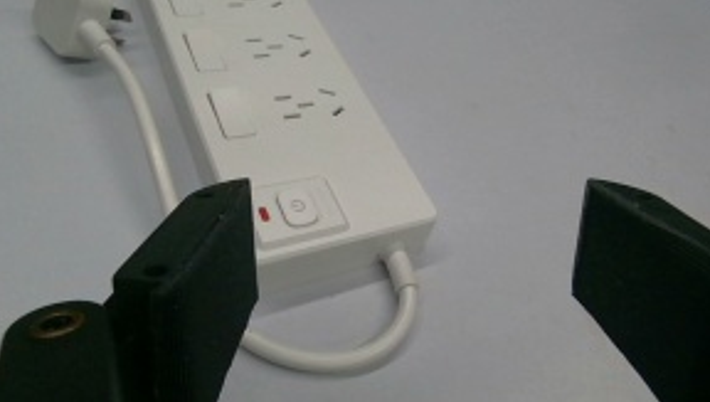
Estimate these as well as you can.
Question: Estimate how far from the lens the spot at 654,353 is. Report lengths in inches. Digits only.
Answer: 3.2

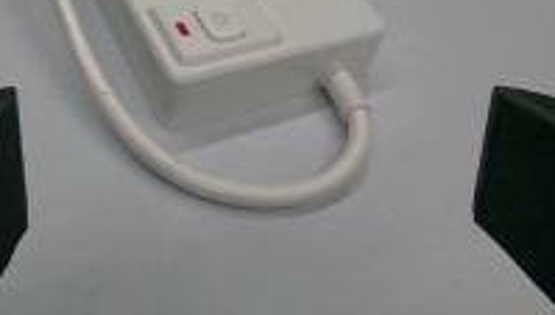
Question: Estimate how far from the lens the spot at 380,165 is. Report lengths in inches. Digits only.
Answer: 8.2

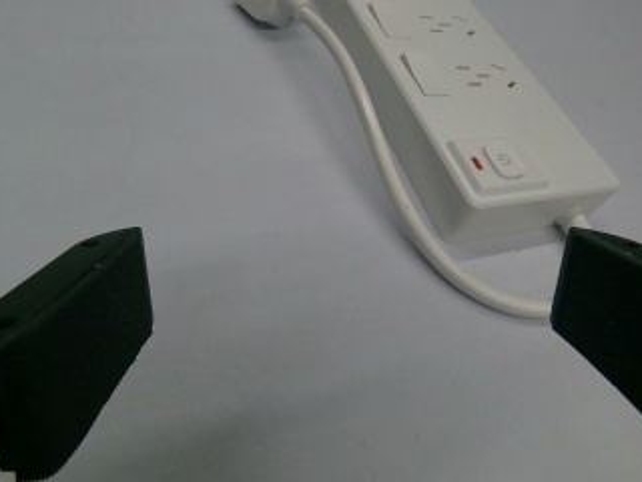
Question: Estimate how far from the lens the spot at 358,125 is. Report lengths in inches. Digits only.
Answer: 8.3

